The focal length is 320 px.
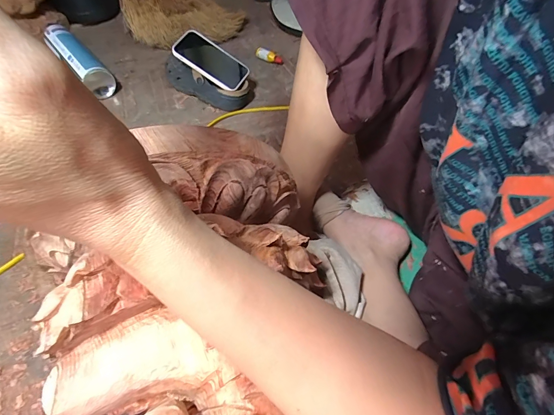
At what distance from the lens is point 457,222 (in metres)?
0.287

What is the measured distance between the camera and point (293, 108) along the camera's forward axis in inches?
14.26

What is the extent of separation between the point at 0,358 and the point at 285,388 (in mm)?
408

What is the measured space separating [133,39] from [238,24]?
0.956 feet

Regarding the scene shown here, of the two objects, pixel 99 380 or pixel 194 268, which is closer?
pixel 194 268

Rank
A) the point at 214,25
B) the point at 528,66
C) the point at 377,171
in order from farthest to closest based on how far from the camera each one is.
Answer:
the point at 214,25 → the point at 377,171 → the point at 528,66

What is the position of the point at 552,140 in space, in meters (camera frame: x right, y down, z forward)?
(0.146, -0.035, 0.171)

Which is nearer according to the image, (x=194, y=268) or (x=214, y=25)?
(x=194, y=268)

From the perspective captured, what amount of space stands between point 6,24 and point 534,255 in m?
0.250

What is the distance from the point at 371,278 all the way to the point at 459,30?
0.261 meters

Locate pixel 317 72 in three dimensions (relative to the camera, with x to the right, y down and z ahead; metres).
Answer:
(0.039, -0.133, 0.319)

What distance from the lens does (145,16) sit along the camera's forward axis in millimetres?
791

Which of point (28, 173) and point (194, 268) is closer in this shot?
point (28, 173)

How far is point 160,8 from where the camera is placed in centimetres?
81.4

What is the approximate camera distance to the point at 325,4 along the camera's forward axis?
25.6 cm

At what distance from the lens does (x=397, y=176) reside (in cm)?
37.9

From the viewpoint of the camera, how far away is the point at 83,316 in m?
0.196

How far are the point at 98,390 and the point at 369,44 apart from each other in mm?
319

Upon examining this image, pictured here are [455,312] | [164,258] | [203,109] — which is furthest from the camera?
[203,109]

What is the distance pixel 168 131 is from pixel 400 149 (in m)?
0.236

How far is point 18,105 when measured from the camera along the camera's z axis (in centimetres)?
9.2

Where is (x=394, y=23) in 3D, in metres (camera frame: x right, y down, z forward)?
(0.088, -0.138, 0.242)

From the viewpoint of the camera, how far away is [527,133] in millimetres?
206
